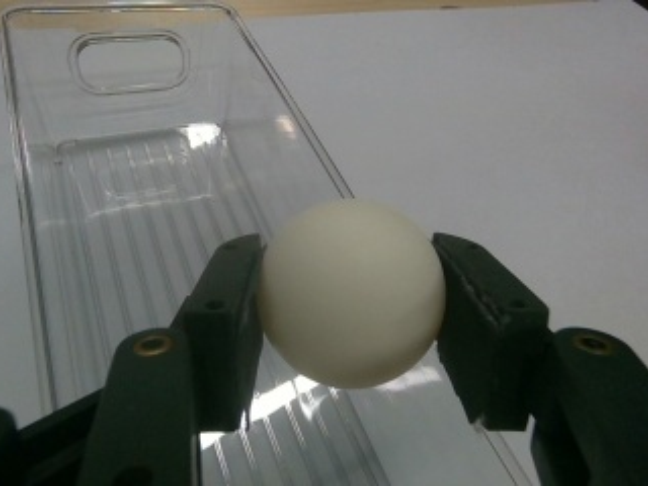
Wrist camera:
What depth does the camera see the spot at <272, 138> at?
27.0 centimeters
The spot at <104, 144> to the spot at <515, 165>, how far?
26.3 centimeters
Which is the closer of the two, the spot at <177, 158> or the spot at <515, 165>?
the spot at <177, 158>
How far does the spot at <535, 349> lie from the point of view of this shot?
6.4 centimeters
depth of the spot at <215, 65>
23.3 centimeters
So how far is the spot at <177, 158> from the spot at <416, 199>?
14.1 centimeters
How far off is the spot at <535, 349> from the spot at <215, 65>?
22.0 centimeters
